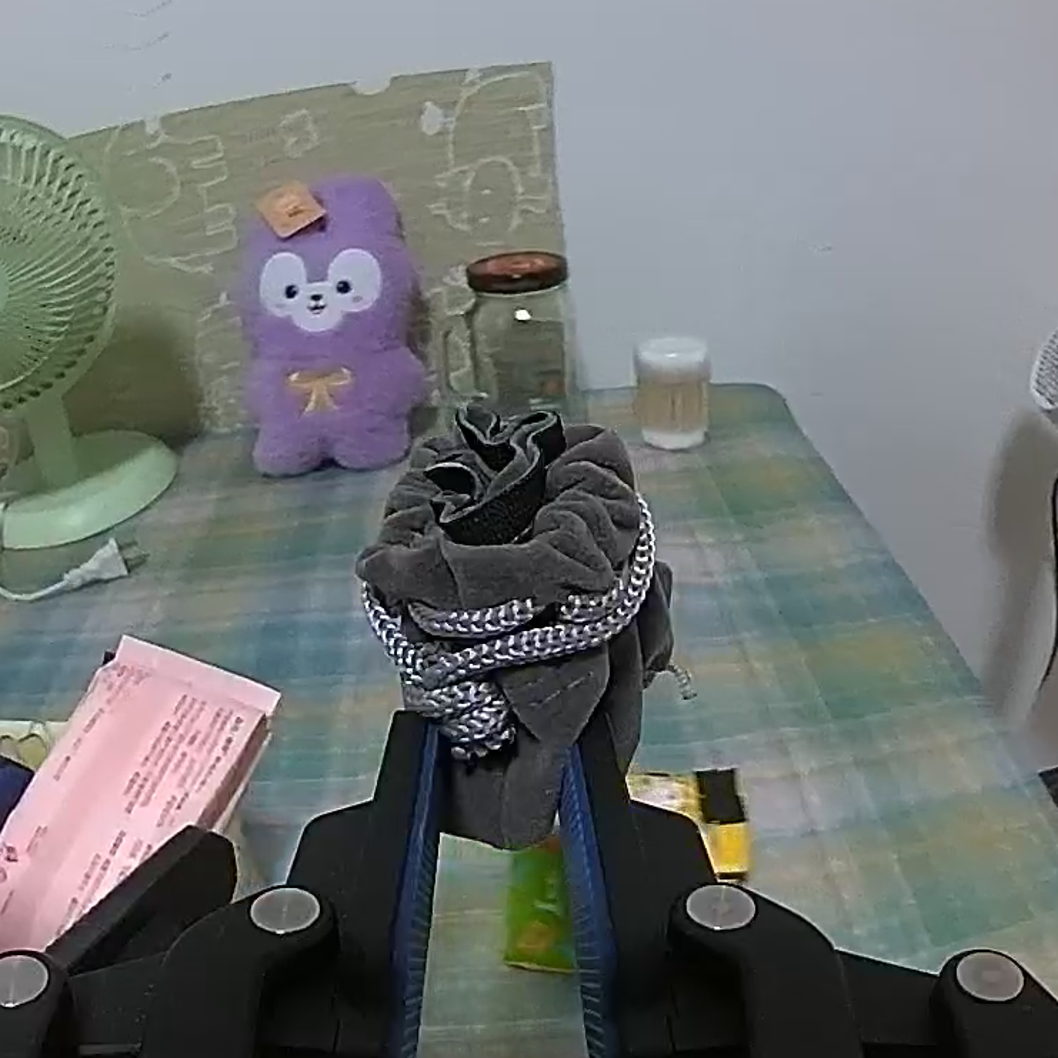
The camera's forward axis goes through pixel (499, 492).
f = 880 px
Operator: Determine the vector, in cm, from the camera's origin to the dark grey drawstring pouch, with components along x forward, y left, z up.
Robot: (10.9, -0.2, -0.8)
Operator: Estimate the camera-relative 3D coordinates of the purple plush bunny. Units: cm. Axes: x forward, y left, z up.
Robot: (62.5, 12.6, 16.3)
